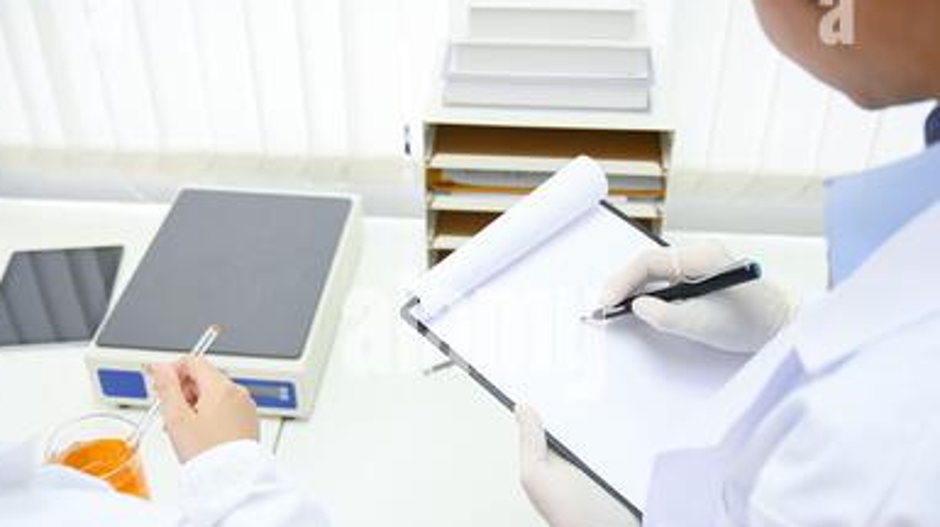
<question>hey which is further back, the spot at (57, 286) or the black pen at pixel (687, 289)
Answer in a sentence.</question>
<answer>Measured from the camera, the farther of the spot at (57, 286) and the black pen at pixel (687, 289) is the spot at (57, 286).</answer>
<question>depth of the clipboard at pixel (567, 350)
(Unit: m) Answer in a sentence.</question>
<answer>In camera coordinates, the clipboard at pixel (567, 350) has a depth of 1.06 m.</answer>
<question>The glass stirring rod is how far from the camera? (Unit: m) Answer in a sentence.</question>
<answer>From the viewpoint of this photo, the glass stirring rod is 1.10 m away.</answer>
